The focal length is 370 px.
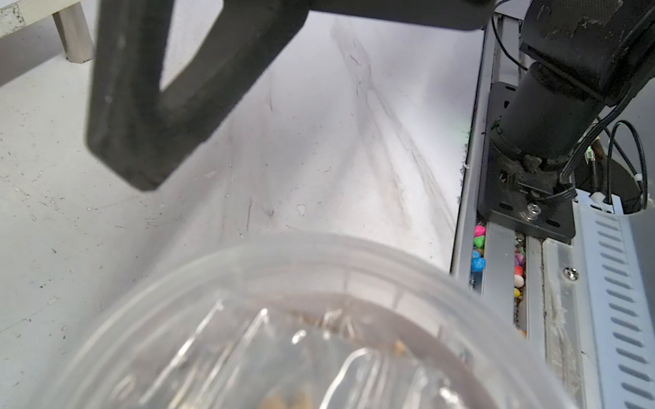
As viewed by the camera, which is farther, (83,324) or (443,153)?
(443,153)

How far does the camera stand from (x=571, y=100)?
27.7 cm

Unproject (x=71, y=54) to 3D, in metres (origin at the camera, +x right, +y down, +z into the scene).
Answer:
(-0.229, -0.124, 0.337)

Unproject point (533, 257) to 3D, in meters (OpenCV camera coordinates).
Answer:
(0.149, 0.037, 0.279)

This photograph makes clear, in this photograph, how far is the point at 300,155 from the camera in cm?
31.0

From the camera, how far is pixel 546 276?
26.7cm

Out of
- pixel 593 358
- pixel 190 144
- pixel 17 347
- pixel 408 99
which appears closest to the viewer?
pixel 190 144

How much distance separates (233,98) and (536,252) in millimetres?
266

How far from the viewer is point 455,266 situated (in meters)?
0.260

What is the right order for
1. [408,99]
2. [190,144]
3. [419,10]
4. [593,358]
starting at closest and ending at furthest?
[190,144] → [419,10] → [593,358] → [408,99]

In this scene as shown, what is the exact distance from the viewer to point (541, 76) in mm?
287

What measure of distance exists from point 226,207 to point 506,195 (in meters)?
0.214

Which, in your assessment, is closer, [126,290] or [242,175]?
[126,290]

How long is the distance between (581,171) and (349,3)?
1.083ft

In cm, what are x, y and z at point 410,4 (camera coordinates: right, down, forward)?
(2.1, -4.9, 10.7)

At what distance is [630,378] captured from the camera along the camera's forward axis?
22.6cm

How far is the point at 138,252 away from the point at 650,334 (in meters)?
0.334

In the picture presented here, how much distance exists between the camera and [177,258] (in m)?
0.226

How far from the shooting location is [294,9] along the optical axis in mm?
109

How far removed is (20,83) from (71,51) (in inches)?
1.96

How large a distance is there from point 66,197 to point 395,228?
0.741ft

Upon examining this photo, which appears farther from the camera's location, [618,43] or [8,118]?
[8,118]

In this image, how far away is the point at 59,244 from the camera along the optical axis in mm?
218
